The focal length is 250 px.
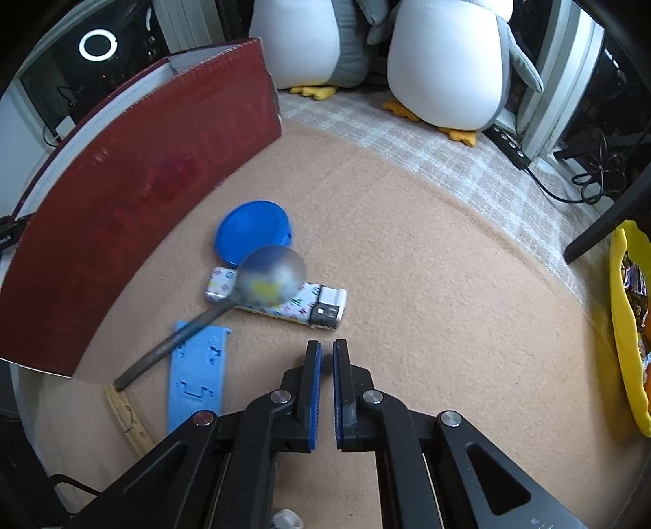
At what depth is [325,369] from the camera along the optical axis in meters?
0.129

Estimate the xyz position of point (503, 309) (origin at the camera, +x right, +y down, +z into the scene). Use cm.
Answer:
(11.5, 1.7, 13.4)

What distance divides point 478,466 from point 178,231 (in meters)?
0.222

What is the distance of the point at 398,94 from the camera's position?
0.194m

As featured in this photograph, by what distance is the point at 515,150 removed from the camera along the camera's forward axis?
0.602 ft

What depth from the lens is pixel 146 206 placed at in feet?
0.449

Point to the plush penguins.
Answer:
(443, 68)

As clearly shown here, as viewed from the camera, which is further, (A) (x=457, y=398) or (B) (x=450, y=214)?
(B) (x=450, y=214)

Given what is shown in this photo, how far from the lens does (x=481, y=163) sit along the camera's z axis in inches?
7.30

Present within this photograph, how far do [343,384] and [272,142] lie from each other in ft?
0.689

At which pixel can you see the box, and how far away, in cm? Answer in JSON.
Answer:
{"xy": [134, 195], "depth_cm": 12.3}

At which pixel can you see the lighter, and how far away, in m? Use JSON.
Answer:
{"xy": [281, 299], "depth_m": 0.130}

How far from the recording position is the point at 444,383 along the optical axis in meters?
0.121

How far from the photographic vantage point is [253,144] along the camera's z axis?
0.608 feet

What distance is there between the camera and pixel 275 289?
12.9 centimetres

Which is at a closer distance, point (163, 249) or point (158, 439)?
point (158, 439)

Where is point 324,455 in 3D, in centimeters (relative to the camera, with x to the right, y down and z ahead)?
(-0.1, 9.2, 11.1)

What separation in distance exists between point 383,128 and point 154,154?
199 mm

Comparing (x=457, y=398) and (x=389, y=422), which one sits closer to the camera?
(x=389, y=422)

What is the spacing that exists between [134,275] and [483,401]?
261mm
